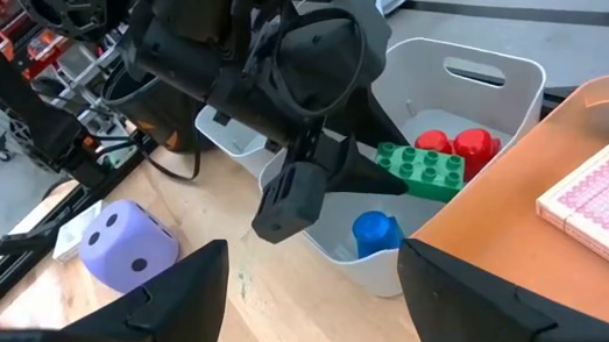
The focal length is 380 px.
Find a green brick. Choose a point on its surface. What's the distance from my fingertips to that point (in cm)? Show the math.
Where the fingertips would meet: pixel (312, 253), depth ~ 10.9 cm
Green brick: pixel (429, 169), depth ~ 27.1 cm
Ahead = object depth - fingertip depth = 27.1 - 10.9 = 16.2 cm
Right of the fingertips ~ 10.0 cm
Down from the fingertips ~ -3.3 cm
Total distance = sqrt(ahead**2 + right**2 + down**2) = sqrt(16.2**2 + 10.0**2 + (-3.3)**2) = 19.3 cm
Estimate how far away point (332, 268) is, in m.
0.332
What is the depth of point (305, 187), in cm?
20.7
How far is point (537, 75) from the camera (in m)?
0.250
